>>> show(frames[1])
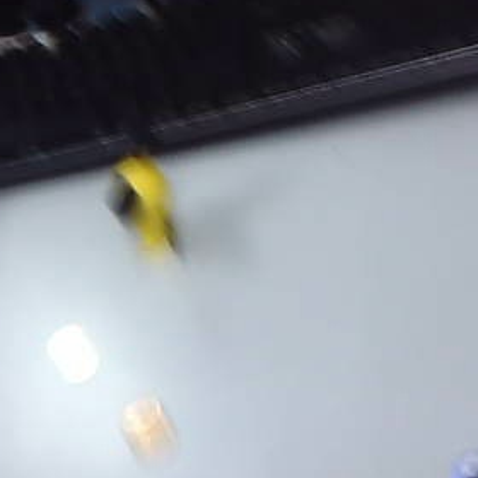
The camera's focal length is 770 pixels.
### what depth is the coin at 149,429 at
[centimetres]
32.8 centimeters

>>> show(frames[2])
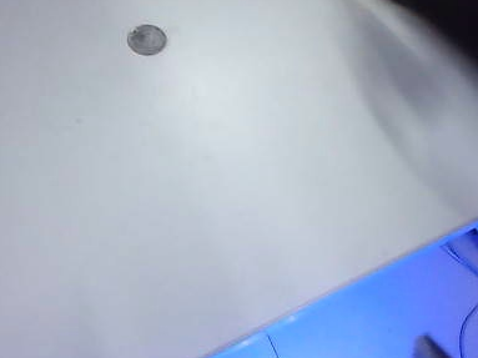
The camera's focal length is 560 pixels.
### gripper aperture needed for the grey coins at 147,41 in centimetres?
2.0 centimeters

